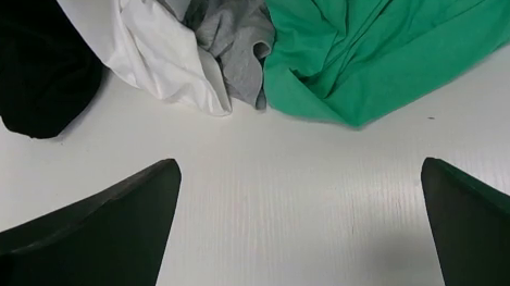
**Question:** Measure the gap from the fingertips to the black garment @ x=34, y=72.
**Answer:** 448 mm.

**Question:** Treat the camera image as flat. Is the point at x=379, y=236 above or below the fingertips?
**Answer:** Below.

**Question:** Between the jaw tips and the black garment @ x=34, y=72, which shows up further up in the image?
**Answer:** The black garment @ x=34, y=72.

